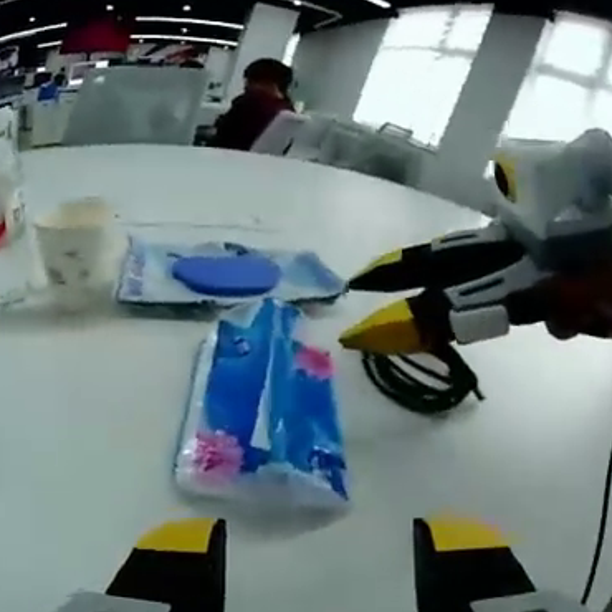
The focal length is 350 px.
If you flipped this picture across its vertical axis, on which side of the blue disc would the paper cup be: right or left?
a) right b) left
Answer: a
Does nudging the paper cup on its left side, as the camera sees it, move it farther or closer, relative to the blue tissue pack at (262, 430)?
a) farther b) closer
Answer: b
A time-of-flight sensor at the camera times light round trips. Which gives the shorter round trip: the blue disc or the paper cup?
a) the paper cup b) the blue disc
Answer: a
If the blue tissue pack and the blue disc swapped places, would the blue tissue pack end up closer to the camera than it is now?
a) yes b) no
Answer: b
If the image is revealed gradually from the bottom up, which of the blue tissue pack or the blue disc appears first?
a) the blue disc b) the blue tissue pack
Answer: b
